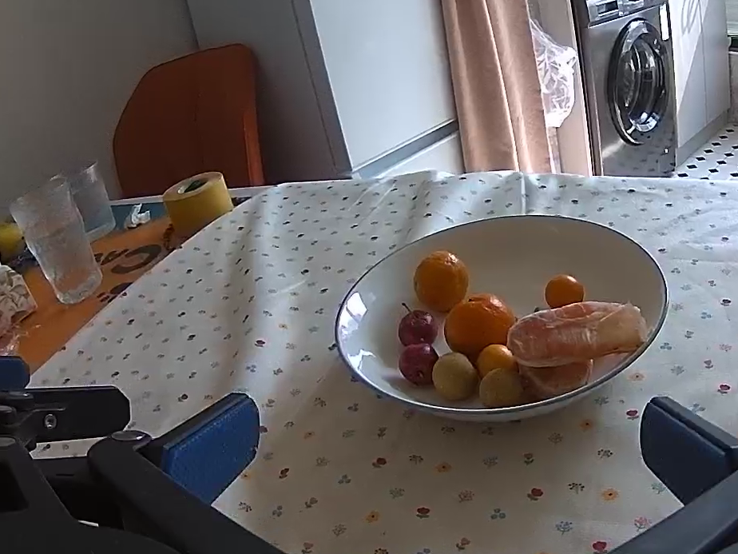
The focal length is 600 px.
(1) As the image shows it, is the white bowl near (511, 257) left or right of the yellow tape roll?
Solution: right
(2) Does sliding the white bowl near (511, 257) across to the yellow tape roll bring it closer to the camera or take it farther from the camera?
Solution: farther
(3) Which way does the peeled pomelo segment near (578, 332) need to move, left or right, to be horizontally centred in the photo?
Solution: left
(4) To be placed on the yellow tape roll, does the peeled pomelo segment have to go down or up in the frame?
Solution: up
